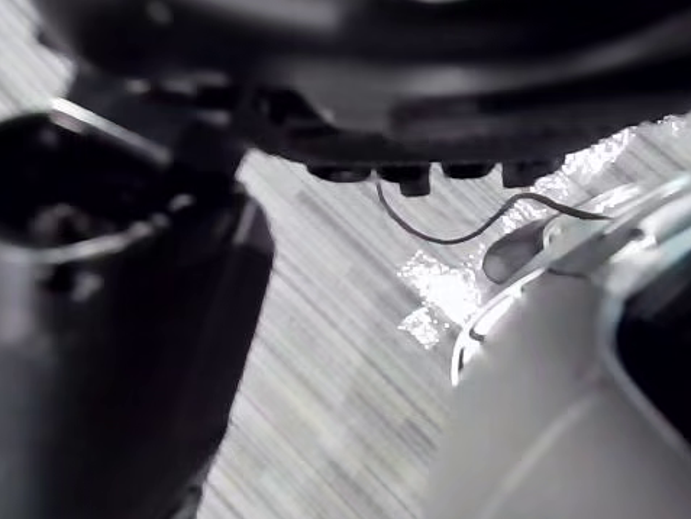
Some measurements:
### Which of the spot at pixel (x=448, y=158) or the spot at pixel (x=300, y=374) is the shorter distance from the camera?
spot at pixel (x=448, y=158)

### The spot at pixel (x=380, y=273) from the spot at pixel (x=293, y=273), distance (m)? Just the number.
0.136

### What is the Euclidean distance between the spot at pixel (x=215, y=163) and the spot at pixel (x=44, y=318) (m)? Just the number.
0.029

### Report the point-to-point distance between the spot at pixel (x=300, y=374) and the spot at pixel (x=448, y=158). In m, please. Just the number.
0.662

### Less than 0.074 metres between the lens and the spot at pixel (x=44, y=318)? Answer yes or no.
yes

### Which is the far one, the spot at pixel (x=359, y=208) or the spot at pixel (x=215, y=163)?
spot at pixel (x=359, y=208)

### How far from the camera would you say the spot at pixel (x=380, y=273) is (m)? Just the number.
0.638

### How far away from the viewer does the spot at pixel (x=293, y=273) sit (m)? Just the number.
0.680

